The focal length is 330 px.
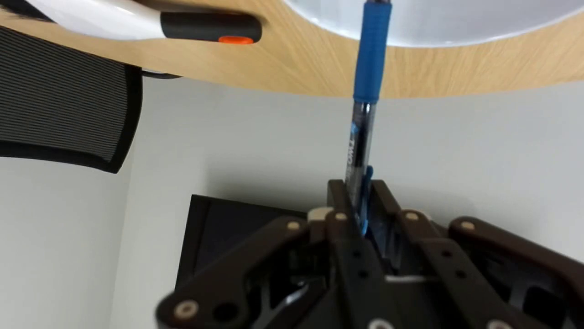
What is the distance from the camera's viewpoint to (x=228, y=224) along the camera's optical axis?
53.00 inches

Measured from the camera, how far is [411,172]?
1.24 meters

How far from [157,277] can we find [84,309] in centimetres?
33.8

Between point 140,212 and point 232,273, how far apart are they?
1.74 m

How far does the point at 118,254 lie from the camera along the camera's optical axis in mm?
1664

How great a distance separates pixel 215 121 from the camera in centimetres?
157.0

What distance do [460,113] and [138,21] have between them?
1.14m

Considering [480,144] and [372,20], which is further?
[480,144]

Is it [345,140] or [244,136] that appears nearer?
[345,140]

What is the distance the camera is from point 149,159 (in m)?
1.67

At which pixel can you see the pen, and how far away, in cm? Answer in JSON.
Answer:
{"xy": [372, 59], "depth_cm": 13.4}

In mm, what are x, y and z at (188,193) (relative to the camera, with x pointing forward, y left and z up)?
(1578, 500, -134)

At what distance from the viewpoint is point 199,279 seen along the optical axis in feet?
0.30

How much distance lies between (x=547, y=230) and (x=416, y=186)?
0.42 meters

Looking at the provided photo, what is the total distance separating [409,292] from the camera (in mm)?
91

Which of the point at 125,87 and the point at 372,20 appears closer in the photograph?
the point at 372,20

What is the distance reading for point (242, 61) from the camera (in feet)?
1.73

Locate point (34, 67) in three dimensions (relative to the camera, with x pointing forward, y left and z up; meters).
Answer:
(0.774, 0.601, 0.227)
